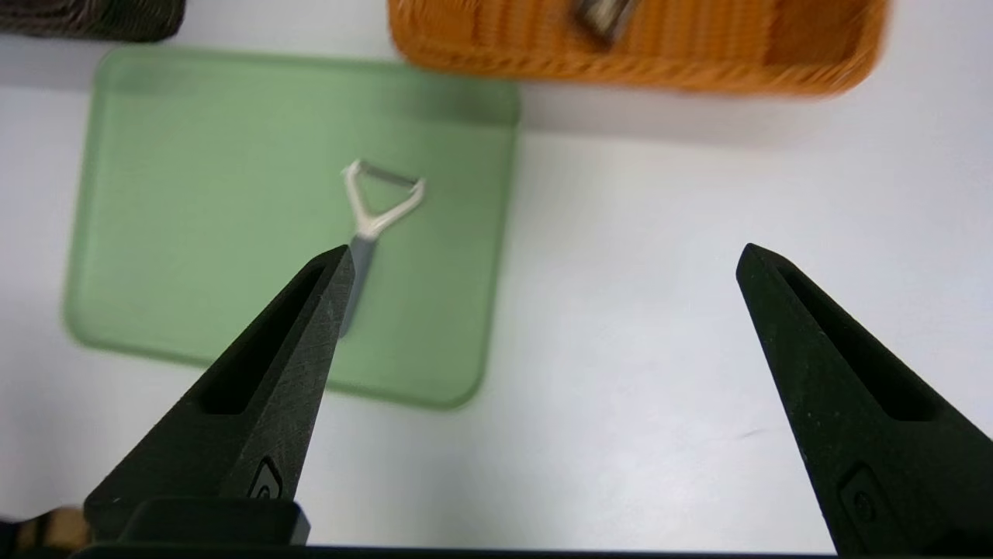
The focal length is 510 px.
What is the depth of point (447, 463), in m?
0.40
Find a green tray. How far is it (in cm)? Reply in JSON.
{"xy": [229, 133], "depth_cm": 43.1}
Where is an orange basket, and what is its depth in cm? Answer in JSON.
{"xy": [787, 47], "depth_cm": 34.5}
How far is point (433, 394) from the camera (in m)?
0.40
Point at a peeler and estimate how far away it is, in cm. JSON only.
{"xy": [370, 223], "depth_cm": 40.0}
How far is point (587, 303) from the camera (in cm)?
38.6
